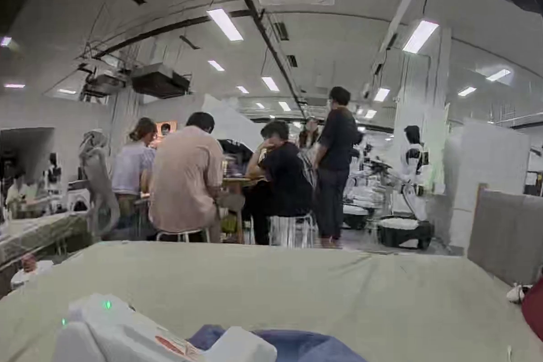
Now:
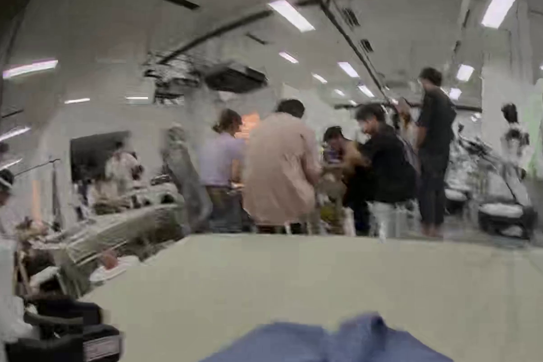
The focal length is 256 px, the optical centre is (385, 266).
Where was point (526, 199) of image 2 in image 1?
[422, 213]
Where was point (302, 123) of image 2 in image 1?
[209, 137]
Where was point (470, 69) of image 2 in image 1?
[386, 91]
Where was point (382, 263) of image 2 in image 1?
[257, 265]
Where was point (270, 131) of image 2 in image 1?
[177, 144]
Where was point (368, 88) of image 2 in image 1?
[287, 103]
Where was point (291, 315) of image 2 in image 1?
[171, 303]
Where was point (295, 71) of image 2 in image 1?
[220, 80]
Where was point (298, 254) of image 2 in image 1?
[188, 257]
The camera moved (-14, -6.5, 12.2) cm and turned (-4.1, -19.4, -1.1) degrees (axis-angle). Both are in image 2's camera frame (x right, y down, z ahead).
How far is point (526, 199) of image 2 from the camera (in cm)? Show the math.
Match in image 1: (422, 213)
Lens distortion: too large to triangulate
Depth by eye ≈ 267.4 cm
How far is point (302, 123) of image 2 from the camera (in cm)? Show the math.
Match in image 1: (209, 137)
Lens distortion: too large to triangulate
Depth by eye ≈ 133.1 cm
